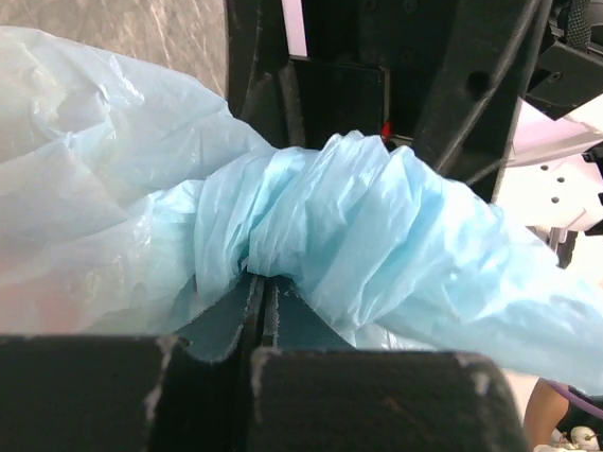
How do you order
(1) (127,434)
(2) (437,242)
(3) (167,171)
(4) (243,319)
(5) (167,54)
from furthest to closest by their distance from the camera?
(5) (167,54) → (3) (167,171) → (2) (437,242) → (4) (243,319) → (1) (127,434)

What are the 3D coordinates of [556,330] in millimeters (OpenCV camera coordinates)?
(71, 29, 117)

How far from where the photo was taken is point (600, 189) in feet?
1.280

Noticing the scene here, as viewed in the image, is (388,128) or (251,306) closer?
(251,306)

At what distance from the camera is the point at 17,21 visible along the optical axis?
0.252 metres

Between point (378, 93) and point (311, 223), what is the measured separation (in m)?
0.075

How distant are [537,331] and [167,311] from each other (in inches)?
4.26

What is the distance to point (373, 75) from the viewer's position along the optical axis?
0.530 ft

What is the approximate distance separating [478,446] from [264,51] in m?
0.154

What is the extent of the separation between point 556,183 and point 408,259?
36.1cm

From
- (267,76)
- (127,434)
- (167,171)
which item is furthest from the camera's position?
(267,76)

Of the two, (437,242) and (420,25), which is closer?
(437,242)

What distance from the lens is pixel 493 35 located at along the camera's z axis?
0.114 meters

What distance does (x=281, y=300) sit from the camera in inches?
4.00

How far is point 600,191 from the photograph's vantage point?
389mm

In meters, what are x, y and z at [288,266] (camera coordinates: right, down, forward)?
(-0.004, 0.012, 0.121)

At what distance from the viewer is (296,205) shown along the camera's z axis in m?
0.115

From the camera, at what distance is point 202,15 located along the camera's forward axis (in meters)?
0.468

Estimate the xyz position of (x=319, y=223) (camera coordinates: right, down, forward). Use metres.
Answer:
(0.005, -0.001, 0.116)

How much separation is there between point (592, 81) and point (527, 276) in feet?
0.504

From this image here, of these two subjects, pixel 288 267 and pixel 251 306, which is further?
pixel 288 267

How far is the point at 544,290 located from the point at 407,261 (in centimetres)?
4.2

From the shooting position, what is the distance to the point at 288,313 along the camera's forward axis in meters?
0.094
